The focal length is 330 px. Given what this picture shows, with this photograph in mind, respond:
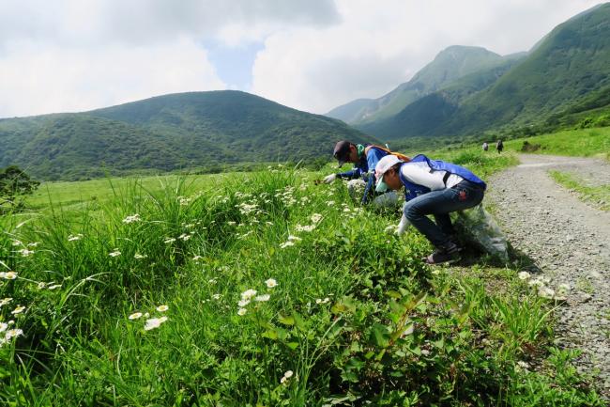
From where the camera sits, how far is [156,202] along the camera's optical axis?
19.1ft

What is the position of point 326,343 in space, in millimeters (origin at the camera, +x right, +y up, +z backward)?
(159, -1052, -2479)

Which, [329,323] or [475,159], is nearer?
[329,323]

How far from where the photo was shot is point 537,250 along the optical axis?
5.21 metres

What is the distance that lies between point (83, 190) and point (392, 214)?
737 centimetres

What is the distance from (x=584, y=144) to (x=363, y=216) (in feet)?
101

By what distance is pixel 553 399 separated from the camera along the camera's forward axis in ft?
7.19

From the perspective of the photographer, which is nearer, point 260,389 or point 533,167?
point 260,389

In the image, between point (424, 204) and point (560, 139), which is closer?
point (424, 204)

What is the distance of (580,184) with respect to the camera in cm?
1106

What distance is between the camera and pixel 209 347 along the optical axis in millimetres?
2545

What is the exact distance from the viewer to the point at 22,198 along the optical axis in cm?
534

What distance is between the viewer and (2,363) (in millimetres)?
2691

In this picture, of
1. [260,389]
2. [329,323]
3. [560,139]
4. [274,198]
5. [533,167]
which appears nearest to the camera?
[260,389]

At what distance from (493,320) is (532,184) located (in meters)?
11.8

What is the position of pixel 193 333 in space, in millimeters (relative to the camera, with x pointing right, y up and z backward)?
(-885, -1030, -2621)

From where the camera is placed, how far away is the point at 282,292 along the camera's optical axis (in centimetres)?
315

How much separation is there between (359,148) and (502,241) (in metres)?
3.81

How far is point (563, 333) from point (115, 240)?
535 cm

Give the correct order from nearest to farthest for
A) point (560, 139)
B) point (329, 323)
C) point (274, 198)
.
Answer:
point (329, 323) < point (274, 198) < point (560, 139)

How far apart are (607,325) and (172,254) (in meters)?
5.14

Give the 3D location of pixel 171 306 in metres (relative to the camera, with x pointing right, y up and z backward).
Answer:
(-1.35, -1.04, -3.33)

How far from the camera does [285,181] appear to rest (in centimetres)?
802
